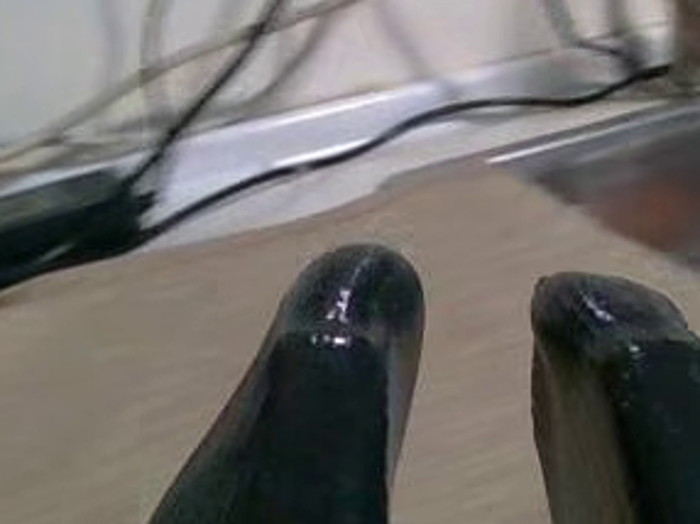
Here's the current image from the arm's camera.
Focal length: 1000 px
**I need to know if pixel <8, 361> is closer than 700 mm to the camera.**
Yep.

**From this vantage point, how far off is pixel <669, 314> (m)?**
Maybe 0.089 m.

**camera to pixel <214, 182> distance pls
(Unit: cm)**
That's 57.5 cm.

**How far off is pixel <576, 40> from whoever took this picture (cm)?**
Pixel <576, 40> sits about 68.4 cm away.

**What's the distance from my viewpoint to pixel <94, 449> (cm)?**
Around 35.5 cm.

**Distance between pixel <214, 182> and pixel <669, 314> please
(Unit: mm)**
Looks like 501 mm.

